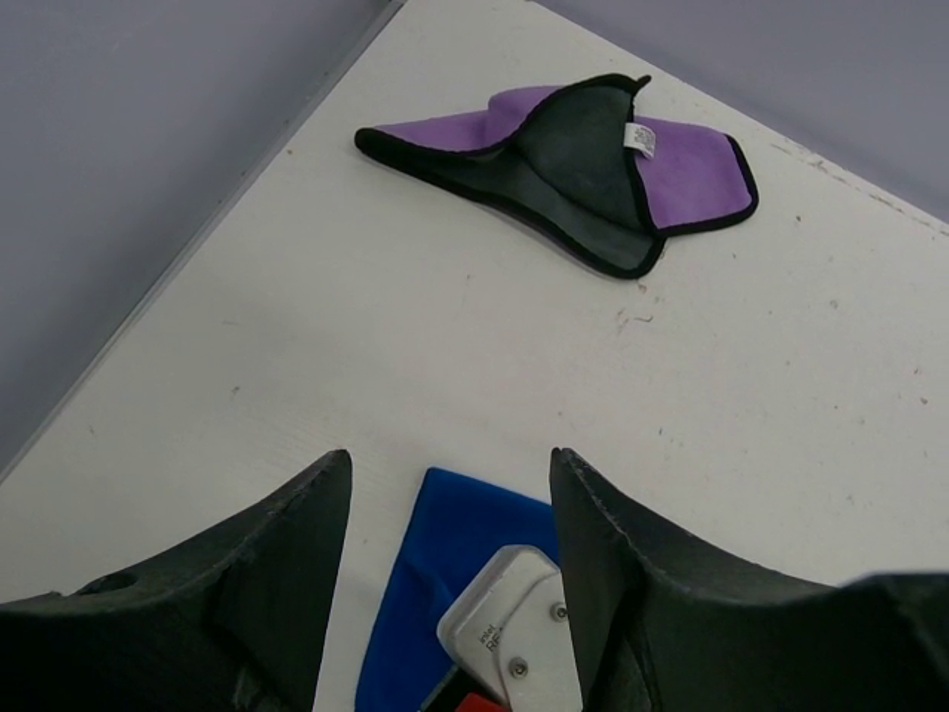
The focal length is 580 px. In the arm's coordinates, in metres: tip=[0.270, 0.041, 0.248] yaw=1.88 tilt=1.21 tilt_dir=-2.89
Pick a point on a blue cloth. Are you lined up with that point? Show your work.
Blue cloth: pixel (466, 518)
Going straight down, the gripper lands at: (401, 531)
Gap right in the picture ~ 0.042 m
Gap up in the picture ~ 0.009 m
Picture right, in the arm's axes = (cos(yaw), sin(yaw)) = (cos(1.88), sin(1.88)) = (-0.304, 0.953)
Picture up, in the arm's axes = (-sin(yaw), cos(yaw)) = (-0.953, -0.304)
Move = gap right * picture right + gap up * picture up = 0.042 * (-0.304, 0.953) + 0.009 * (-0.953, -0.304) = (-0.021, 0.037) m
New position = tip + move = (0.270, 0.041) + (-0.021, 0.037) = (0.249, 0.078) m
Length of the move = sqrt((-0.021)**2 + 0.037**2) = 0.043 m
Lined up (within 0.02 m)? 0.043 >= 0.02, so no
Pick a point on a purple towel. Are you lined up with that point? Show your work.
Purple towel: pixel (541, 156)
Going straight down, the gripper lands at: (401, 531)
Gap right in the picture ~ 0.096 m
Gap up in the picture ~ 0.292 m
Picture right, in the arm's axes = (cos(yaw), sin(yaw)) = (cos(1.88), sin(1.88)) = (-0.304, 0.953)
Picture up, in the arm's axes = (-sin(yaw), cos(yaw)) = (-0.953, -0.304)
Move = gap right * picture right + gap up * picture up = 0.096 * (-0.304, 0.953) + 0.292 * (-0.953, -0.304) = (-0.307, 0.003) m
New position = tip + move = (0.270, 0.041) + (-0.307, 0.003) = (-0.037, 0.044) m
Length of the move = sqrt((-0.307)**2 + 0.003**2) = 0.307 m
Lined up (within 0.02 m)? 0.307 >= 0.02, so no
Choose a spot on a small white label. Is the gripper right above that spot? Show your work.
Small white label: pixel (641, 137)
Going straight down, the gripper lands at: (401, 531)
Gap right in the picture ~ 0.186 m
Gap up in the picture ~ 0.327 m
Picture right, in the arm's axes = (cos(yaw), sin(yaw)) = (cos(1.88), sin(1.88)) = (-0.304, 0.953)
Picture up, in the arm's axes = (-sin(yaw), cos(yaw)) = (-0.953, -0.304)
Move = gap right * picture right + gap up * picture up = 0.186 * (-0.304, 0.953) + 0.327 * (-0.953, -0.304) = (-0.368, 0.078) m
New position = tip + move = (0.270, 0.041) + (-0.368, 0.078) = (-0.098, 0.119) m
Length of the move = sqrt((-0.368)**2 + 0.078**2) = 0.376 m
Lined up (within 0.02 m)? 0.376 >= 0.02, so no
